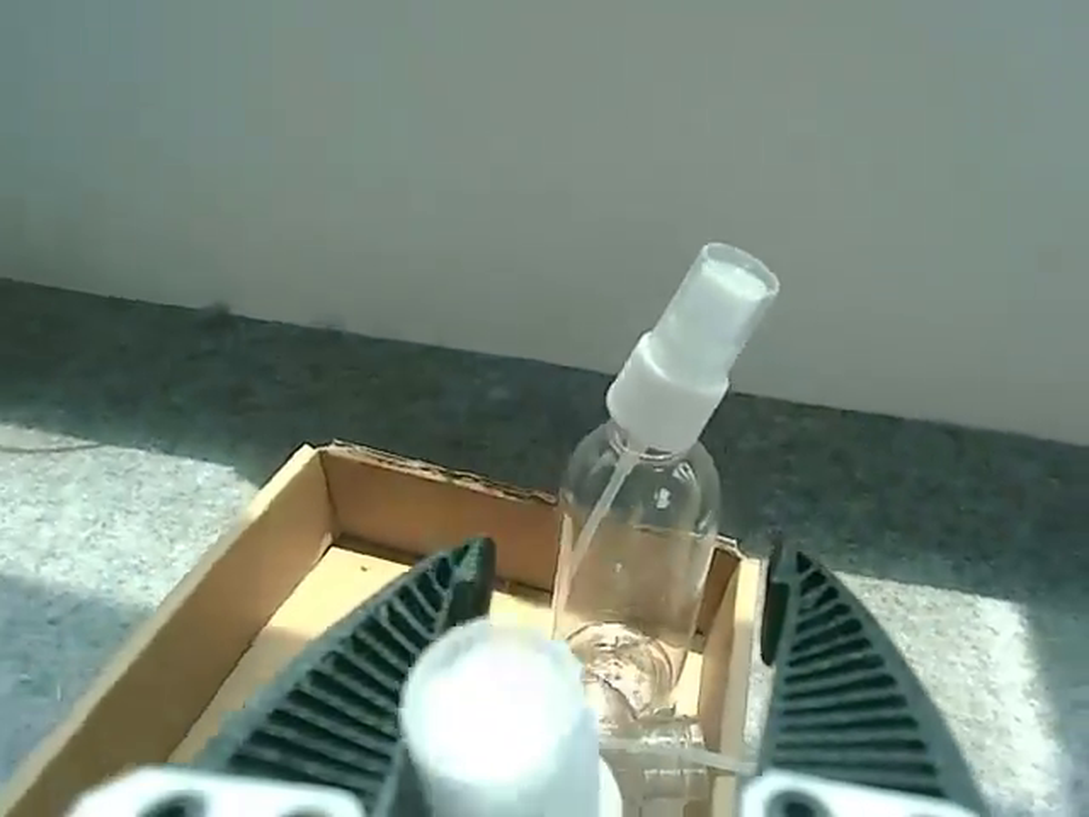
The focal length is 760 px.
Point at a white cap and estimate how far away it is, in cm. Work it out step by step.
Pixel: (671, 383)
Edge pixels: (635, 441), (751, 257)
Size in pixels = √((751 - 635)² + (441 - 257)²) = 218 px
Actual size ≈ 4.7 cm
Distance = focal length · actual size / size in pixels = 760 · 4.7 / 218 = 16.4 cm
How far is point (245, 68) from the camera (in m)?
0.321
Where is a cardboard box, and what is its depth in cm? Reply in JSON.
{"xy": [334, 526], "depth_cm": 27.9}
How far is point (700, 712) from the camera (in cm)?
22.1
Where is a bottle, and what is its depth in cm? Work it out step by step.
Pixel: (640, 480)
Edge pixels: (569, 463), (718, 500)
Size in pixels = √((718 - 569)² + (500 - 463)²) = 154 px
Actual size ≈ 3.8 cm
Distance = focal length · actual size / size in pixels = 760 · 3.8 / 154 = 18.8 cm
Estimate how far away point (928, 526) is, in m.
0.305
